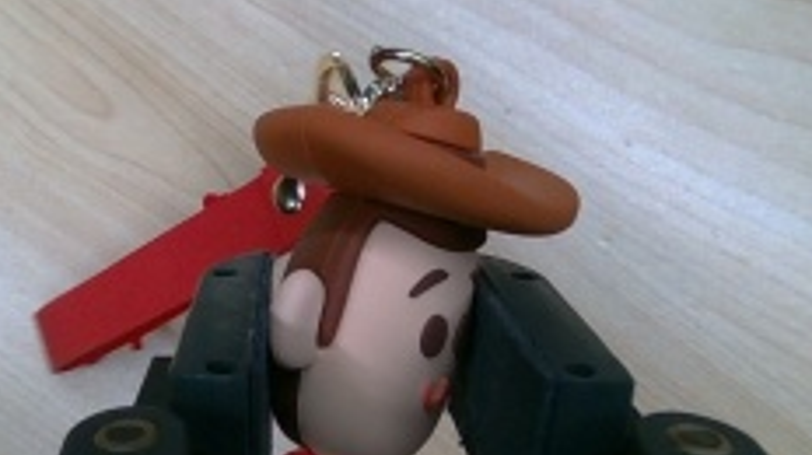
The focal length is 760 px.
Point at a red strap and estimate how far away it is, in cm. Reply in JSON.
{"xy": [138, 295], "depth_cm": 19.6}
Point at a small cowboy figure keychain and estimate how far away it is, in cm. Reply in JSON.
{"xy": [372, 292], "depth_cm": 9.0}
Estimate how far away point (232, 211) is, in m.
0.192
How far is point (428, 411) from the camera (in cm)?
9.6
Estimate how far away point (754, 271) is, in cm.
20.1
